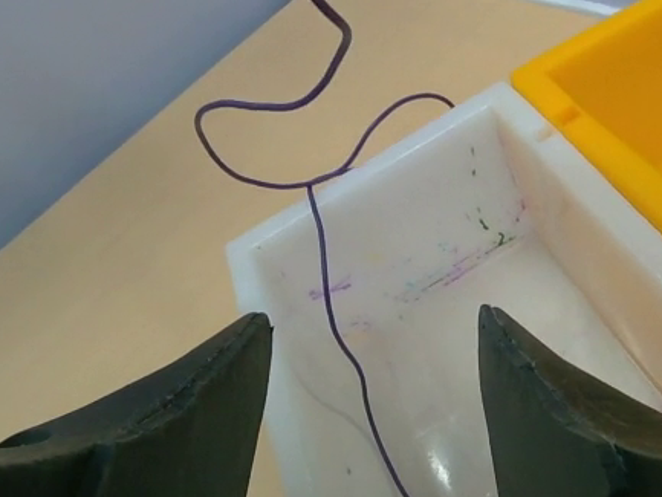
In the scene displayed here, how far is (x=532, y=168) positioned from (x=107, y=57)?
0.413m

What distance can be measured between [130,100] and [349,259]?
14.45 inches

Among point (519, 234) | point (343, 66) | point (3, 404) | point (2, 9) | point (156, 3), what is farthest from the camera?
point (156, 3)

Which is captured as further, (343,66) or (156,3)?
(156,3)

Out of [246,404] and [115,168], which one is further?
[115,168]

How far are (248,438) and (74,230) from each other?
0.359m

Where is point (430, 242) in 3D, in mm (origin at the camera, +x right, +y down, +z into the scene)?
(40, -2, 241)

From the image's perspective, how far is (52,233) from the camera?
456 mm

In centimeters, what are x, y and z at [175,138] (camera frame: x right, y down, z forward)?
(-11.3, -8.1, 45.7)

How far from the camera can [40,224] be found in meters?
0.473

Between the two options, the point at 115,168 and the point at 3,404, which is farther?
the point at 115,168

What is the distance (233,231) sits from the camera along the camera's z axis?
36.1cm

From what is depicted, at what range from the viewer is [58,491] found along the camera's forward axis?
59mm

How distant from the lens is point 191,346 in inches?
12.62

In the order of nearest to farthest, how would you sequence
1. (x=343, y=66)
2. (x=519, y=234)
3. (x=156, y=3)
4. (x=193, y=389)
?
(x=193, y=389) → (x=519, y=234) → (x=343, y=66) → (x=156, y=3)

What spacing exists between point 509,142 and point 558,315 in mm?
72

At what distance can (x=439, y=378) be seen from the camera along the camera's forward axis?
238 mm

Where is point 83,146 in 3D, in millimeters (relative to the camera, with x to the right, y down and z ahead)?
(-205, -85, 524)

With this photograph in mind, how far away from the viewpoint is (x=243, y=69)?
18.64 inches

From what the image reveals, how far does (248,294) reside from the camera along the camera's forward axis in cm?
20.7

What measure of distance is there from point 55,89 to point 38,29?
45 mm

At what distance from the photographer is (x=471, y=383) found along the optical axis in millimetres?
231

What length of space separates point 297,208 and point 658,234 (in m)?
0.120
